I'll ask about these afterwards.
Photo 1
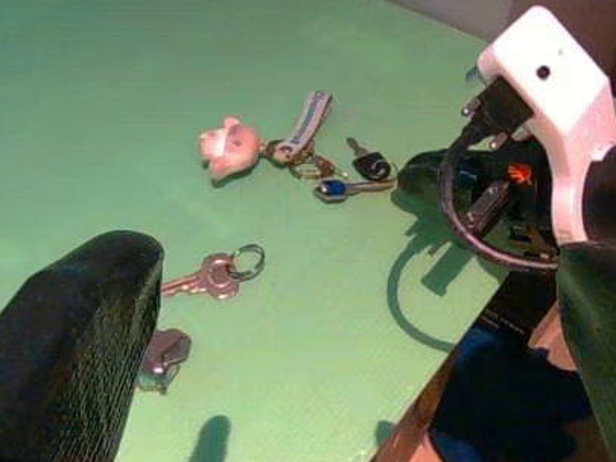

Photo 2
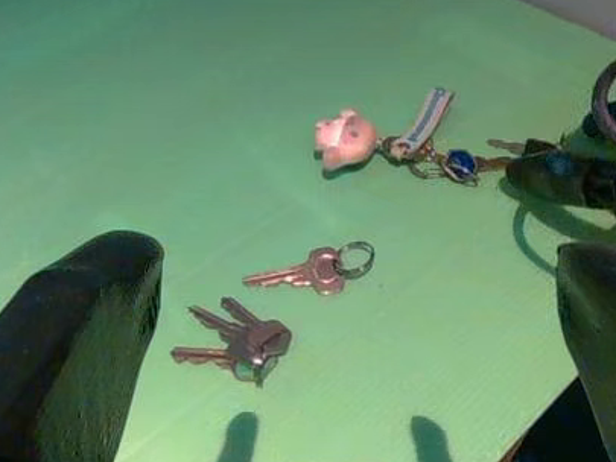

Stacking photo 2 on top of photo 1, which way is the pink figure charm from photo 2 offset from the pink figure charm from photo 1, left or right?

right

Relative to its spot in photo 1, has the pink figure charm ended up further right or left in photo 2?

right

